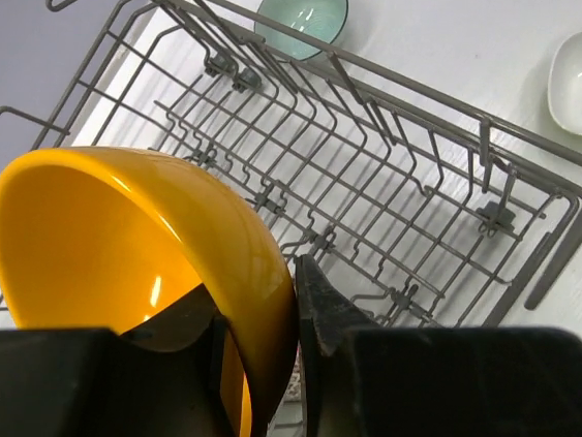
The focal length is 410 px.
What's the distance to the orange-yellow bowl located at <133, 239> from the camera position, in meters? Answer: The depth is 0.164 m.
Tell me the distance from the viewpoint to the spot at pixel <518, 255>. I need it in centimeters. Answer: That's 37.8 cm.
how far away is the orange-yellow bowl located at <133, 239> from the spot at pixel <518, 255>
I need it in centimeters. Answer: About 35.1 cm apart.
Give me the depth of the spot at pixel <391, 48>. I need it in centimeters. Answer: Looks like 45.9 cm.
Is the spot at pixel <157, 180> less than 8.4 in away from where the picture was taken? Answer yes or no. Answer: yes
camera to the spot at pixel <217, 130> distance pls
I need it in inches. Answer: 20.3 in, roughly.
